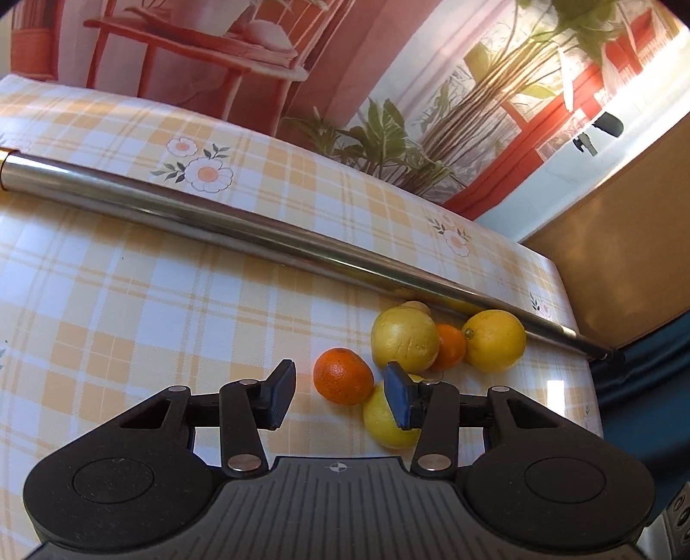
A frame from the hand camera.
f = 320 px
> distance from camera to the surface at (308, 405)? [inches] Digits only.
7.2
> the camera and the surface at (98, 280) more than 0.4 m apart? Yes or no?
No
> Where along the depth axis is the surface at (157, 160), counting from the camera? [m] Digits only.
0.206
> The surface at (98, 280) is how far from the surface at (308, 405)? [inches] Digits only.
5.8
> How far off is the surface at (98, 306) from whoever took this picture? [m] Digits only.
0.144
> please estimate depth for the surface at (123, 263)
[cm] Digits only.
16.1
